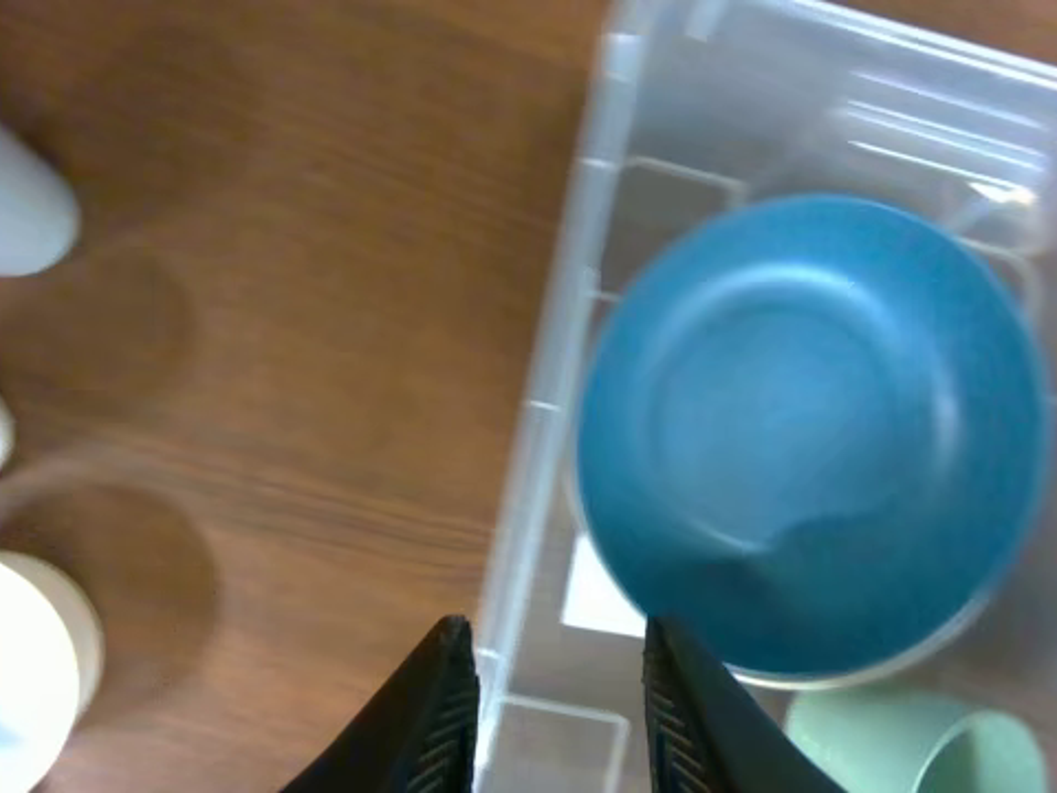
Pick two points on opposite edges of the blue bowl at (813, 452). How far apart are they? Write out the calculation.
Actual size ~ 20.1 cm
Edge pixels: (615, 311), (1013, 559)
Size in pixels = sqrt((1013 - 615)**2 + (559 - 311)**2) = 469 px
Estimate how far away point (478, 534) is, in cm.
36.0
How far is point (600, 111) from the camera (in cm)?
24.0
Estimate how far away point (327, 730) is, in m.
0.351
